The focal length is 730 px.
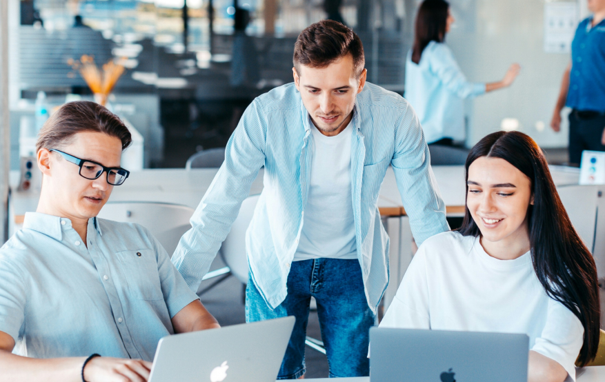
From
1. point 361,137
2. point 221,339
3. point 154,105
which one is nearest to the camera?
point 221,339

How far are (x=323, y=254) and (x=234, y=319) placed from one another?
1827mm

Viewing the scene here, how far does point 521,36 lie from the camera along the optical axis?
7108 mm

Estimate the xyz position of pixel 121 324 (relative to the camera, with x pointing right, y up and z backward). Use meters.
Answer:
(-0.40, -0.29, -1.61)

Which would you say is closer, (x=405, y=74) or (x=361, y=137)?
(x=361, y=137)

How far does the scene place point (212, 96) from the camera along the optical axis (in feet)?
23.4

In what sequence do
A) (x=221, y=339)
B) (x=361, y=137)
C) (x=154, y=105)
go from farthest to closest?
(x=154, y=105) → (x=361, y=137) → (x=221, y=339)

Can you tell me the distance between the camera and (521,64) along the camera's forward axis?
23.5 feet

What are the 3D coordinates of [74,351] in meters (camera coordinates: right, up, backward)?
(-0.48, -0.34, -1.55)

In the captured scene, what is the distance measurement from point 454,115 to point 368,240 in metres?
2.47

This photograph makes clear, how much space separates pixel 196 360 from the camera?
47.2 inches

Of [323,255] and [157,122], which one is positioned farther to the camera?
[157,122]

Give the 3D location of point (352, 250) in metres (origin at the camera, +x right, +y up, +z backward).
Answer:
(0.14, -0.17, -2.08)

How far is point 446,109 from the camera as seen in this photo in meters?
4.35

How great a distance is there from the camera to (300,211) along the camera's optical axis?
78.9 inches

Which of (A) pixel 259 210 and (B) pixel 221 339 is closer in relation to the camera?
(B) pixel 221 339

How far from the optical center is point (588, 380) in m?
1.56

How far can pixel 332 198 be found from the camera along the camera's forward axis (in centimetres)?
203

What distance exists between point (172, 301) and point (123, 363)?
0.44 metres

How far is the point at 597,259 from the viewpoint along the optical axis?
3.27m

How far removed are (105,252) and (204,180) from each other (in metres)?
2.09

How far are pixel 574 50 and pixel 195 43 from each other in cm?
359

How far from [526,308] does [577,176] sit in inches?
95.0
